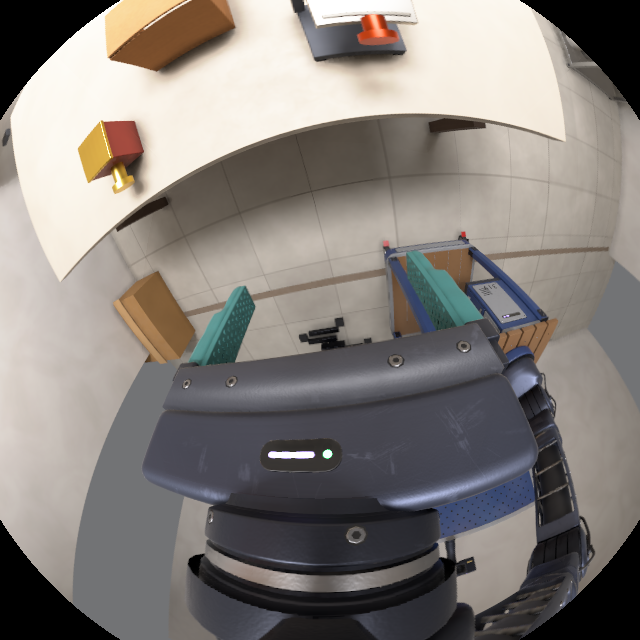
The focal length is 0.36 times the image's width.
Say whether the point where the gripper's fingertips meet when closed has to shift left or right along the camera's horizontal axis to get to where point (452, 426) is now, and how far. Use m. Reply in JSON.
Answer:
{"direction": "right", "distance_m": 0.025}

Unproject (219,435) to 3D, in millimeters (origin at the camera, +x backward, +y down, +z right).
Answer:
(-51, 31, -27)

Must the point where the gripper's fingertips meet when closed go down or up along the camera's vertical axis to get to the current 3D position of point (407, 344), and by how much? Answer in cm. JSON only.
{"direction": "down", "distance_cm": 3.4}

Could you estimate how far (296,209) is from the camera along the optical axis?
3.683 feet

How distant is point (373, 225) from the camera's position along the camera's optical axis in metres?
1.167

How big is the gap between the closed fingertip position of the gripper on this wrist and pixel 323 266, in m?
1.230

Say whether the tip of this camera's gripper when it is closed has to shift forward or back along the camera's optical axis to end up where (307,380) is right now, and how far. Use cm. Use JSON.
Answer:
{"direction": "back", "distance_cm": 8.9}

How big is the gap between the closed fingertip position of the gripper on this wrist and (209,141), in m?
0.394

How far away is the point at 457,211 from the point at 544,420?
3.822 feet

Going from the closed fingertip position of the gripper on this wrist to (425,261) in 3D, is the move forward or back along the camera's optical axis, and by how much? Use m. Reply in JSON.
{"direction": "back", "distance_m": 0.031}

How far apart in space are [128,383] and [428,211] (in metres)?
2.268

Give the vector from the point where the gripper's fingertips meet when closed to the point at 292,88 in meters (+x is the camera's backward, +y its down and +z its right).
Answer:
(-0.088, -0.363, -0.050)

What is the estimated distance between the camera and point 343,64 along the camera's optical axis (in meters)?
0.204

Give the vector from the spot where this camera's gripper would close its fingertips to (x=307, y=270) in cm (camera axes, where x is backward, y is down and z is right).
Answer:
(-121.4, -27.5, -8.0)

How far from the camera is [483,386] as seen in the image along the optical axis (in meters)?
0.044

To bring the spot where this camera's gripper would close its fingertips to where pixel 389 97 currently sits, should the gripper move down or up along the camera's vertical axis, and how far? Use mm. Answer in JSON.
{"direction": "up", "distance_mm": 353}

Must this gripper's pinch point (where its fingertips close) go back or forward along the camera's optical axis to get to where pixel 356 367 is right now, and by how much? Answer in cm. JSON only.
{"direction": "back", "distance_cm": 9.0}

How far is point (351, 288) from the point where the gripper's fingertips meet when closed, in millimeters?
1315

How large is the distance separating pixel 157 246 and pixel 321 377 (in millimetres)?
1698

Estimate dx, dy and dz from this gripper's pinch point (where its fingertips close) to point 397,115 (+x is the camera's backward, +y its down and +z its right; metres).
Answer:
(-0.123, -0.340, 0.135)
